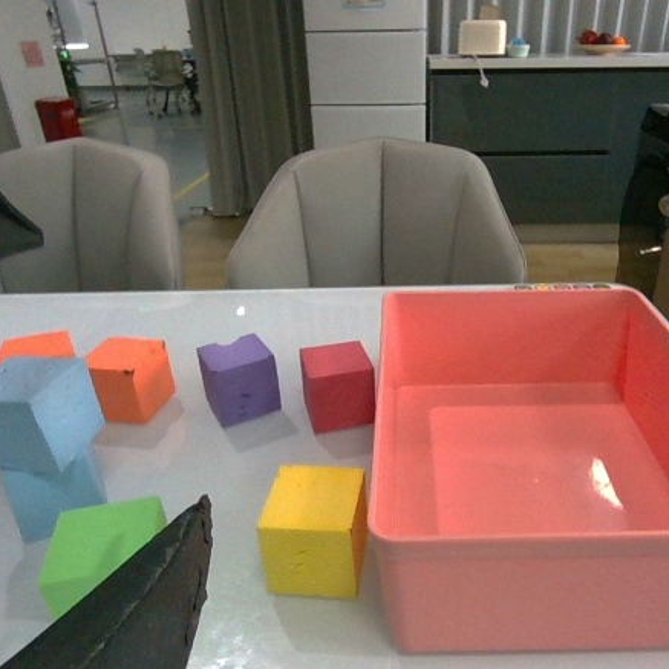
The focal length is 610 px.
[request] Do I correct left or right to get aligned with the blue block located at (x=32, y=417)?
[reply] Left.
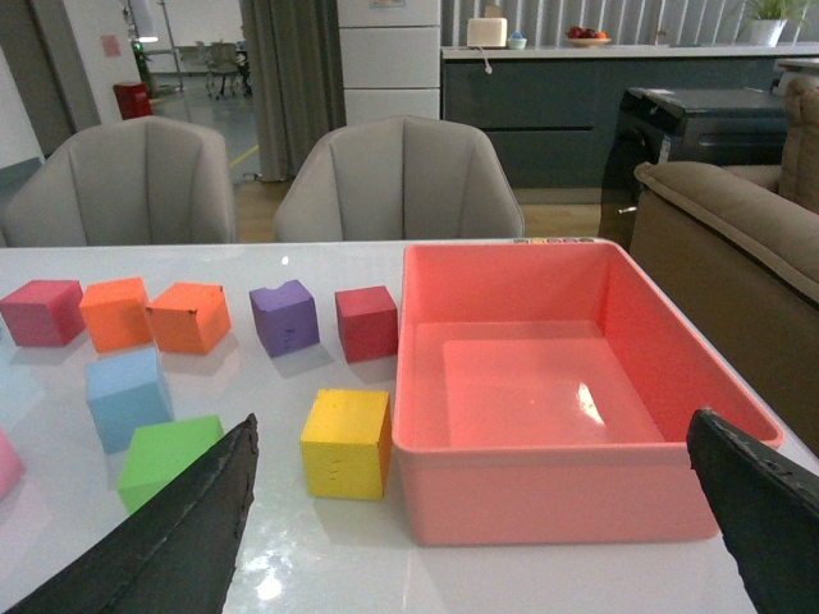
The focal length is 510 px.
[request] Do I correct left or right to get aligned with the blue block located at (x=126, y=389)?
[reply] Left.
